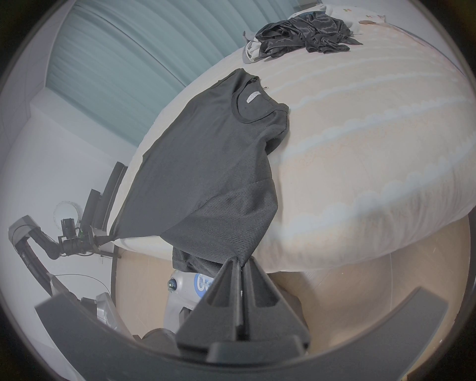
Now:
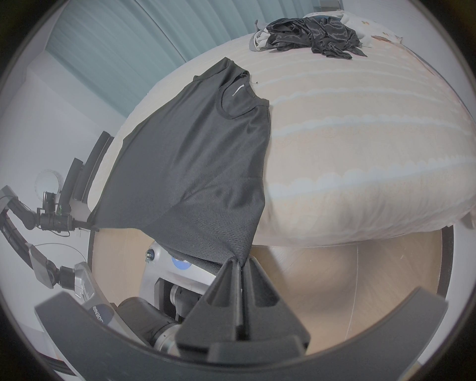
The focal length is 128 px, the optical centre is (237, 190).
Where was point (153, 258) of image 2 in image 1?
[176, 288]
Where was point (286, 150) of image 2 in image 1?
[311, 169]
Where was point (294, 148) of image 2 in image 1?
[319, 165]
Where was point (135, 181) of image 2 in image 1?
[149, 215]
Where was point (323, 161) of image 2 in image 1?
[356, 177]
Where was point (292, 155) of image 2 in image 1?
[318, 175]
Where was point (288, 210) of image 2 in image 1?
[323, 242]
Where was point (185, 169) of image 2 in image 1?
[197, 201]
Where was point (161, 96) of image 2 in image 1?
[166, 123]
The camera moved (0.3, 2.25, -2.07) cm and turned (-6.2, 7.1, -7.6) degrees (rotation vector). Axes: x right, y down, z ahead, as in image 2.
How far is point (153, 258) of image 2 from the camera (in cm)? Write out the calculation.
In image 1: (176, 288)
Lens distortion: too large to triangulate
Depth ≈ 36.5 cm
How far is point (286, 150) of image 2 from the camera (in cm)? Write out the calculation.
In image 1: (311, 169)
Lens distortion: too large to triangulate
Depth ≈ 14.1 cm
